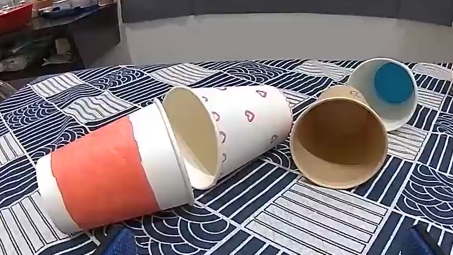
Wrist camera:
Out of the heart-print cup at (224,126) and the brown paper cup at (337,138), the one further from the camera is the brown paper cup.
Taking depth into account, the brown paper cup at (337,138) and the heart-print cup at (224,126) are 10.2 cm apart.
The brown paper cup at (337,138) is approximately 7.1 cm in width.
